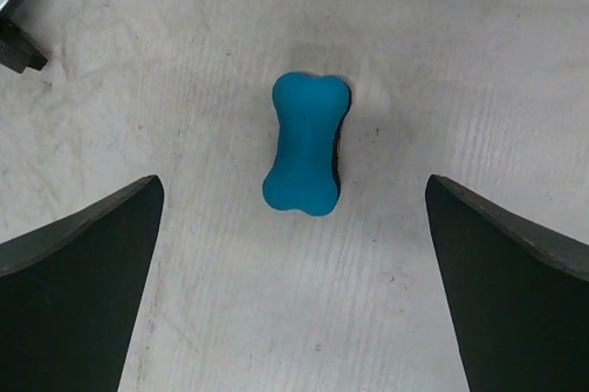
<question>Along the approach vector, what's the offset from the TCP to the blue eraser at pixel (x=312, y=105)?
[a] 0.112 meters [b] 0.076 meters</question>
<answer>[b]</answer>
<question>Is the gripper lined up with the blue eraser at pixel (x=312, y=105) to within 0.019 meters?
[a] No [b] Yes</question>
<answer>[a]</answer>
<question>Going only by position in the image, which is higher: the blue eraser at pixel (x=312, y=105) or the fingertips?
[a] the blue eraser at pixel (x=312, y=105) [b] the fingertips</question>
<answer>[a]</answer>
